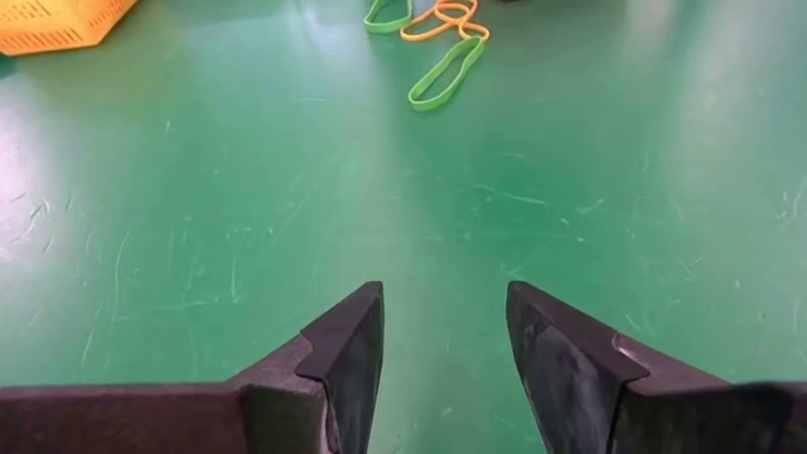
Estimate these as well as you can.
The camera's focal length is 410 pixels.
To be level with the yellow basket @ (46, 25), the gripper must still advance 0.281 meters.
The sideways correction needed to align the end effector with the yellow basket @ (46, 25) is 0.315 meters left.
